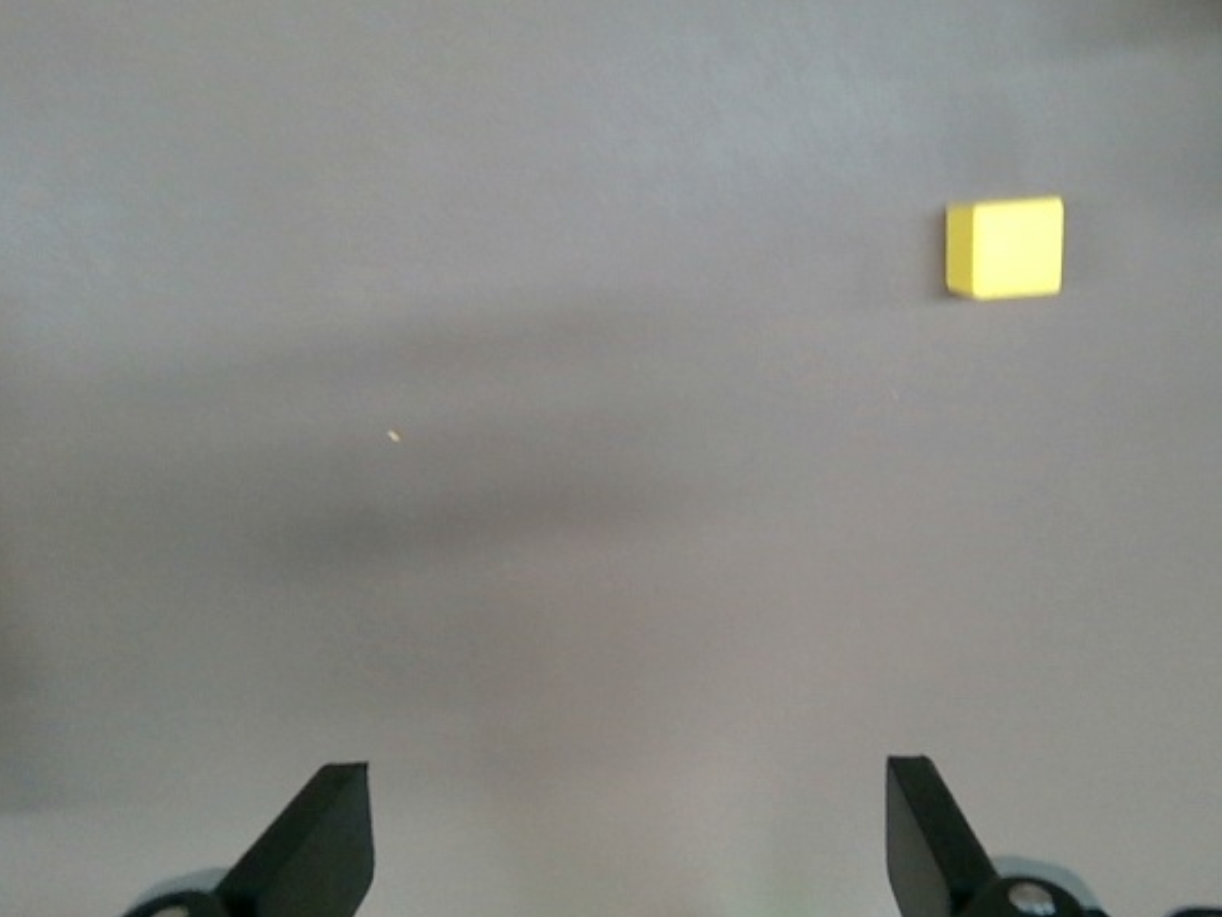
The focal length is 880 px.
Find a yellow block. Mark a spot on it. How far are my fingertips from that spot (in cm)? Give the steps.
Where the fingertips would meet: at (629, 775), depth ≈ 16.4 cm
Yellow block: at (1005, 243), depth ≈ 47.9 cm
Ahead = object depth - fingertip depth = 47.9 - 16.4 = 31.5 cm
Right of the fingertips ≈ 18.6 cm
Down from the fingertips ≈ -17.7 cm
Straight-line distance = √(ahead² + right² + down²) = √(31.5² + 18.6² + (-17.7)²) = 40.6 cm
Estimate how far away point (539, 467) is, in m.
0.551
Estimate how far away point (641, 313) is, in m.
0.526
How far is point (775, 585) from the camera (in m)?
0.578
